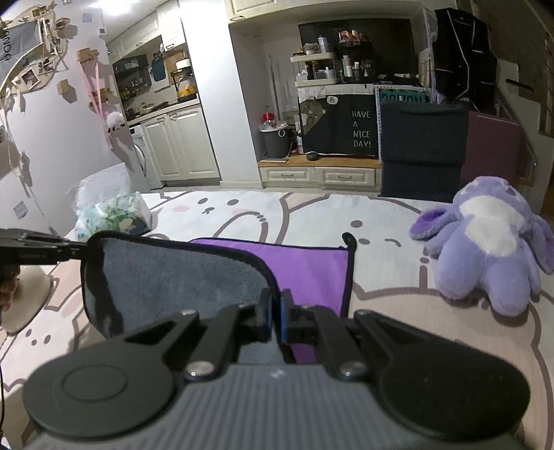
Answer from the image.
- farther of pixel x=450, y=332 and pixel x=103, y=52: pixel x=103, y=52
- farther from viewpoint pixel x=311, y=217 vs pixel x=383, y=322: pixel x=311, y=217
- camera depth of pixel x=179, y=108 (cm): 212
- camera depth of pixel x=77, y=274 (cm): 42
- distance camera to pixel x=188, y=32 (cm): 159
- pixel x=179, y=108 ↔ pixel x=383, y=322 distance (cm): 258
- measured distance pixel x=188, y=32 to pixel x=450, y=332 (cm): 247
